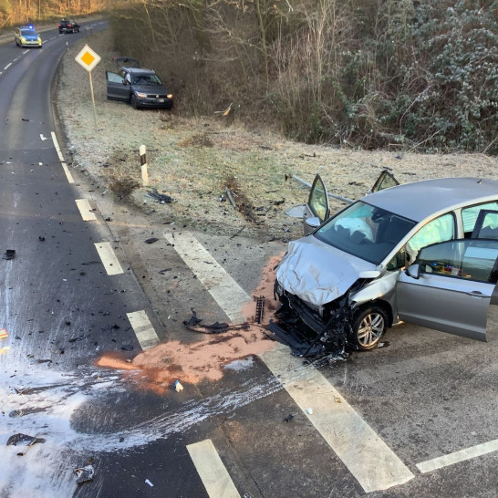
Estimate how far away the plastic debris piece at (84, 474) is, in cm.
373.2
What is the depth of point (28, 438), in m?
4.039
